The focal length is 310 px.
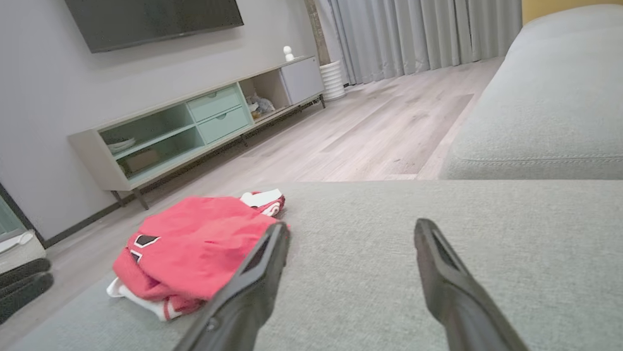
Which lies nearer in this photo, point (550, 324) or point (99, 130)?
point (550, 324)

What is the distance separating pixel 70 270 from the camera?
1485 mm

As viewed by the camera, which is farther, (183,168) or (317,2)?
(317,2)

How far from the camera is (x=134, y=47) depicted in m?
2.248

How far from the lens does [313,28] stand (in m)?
3.351

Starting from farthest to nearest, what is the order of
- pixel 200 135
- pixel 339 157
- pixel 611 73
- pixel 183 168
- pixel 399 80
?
1. pixel 399 80
2. pixel 183 168
3. pixel 200 135
4. pixel 339 157
5. pixel 611 73

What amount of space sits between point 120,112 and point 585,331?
2.490 metres

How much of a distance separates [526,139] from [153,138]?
85.76 inches

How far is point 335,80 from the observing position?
11.115ft

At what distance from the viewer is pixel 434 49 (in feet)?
11.088

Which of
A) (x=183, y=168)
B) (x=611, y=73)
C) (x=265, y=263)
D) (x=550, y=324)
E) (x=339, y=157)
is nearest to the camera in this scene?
(x=265, y=263)

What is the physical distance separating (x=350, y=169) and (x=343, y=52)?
290.2cm

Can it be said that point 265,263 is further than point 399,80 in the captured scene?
No

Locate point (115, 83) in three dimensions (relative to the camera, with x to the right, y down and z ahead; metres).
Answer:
(-1.229, -0.575, 2.150)

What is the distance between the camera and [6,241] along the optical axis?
1.648 meters

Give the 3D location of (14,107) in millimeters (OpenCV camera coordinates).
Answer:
(-1553, -351, 1782)

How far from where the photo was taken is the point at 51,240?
6.167 feet

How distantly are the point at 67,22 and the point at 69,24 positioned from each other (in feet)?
0.047

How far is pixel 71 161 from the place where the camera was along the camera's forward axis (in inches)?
77.35

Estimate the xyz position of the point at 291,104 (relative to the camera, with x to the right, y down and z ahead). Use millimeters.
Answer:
(-166, -611, 2833)

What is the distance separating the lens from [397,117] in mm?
2119

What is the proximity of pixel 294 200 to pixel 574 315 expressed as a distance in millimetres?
335

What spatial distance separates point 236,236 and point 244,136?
8.202 ft
